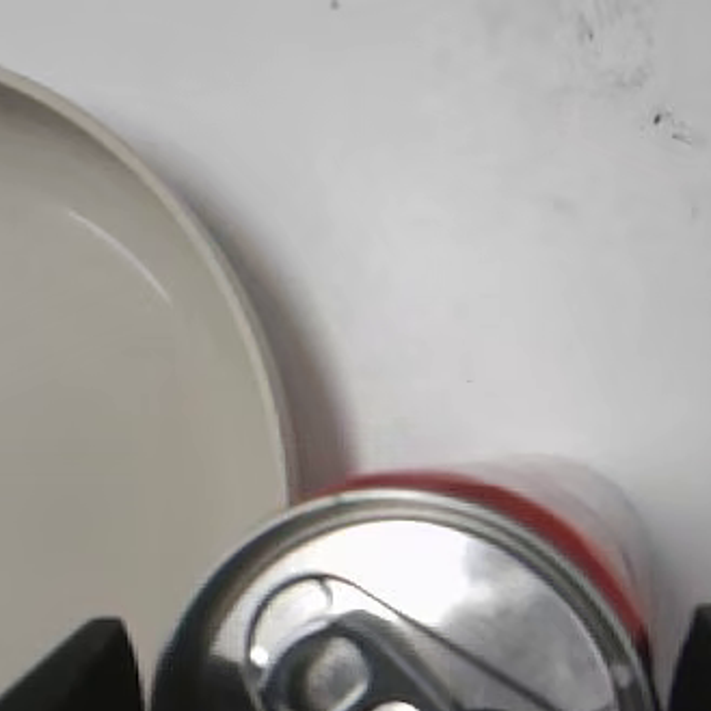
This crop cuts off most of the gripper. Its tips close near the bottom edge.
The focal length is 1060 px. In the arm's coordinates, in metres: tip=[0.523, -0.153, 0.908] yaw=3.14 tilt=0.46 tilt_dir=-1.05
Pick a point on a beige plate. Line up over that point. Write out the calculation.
Beige plate: at (5, 433)
Where the gripper would land: (409, 702)
Error right in the image ≈ -0.134 m
Error up in the image ≈ 0.033 m
Image right, in the arm's axes = (cos(yaw), sin(yaw)) = (cos(3.14), sin(3.14)) = (-1.000, 0.002)
Image up, in the arm's axes = (-sin(yaw), cos(yaw)) = (-0.002, -1.000)
Move = error right * image right + error up * image up = -0.134 * (-1.000, 0.002) + 0.033 * (-0.002, -1.000) = (0.134, -0.033) m
New position = tip + move = (0.523, -0.153) + (0.134, -0.033) = (0.657, -0.186) m
Distance to move = sqrt(0.134^2 + (-0.033)^2) = 0.138 m
Lined up to begin with (within 0.02 m)? 0.138 >= 0.02, so no
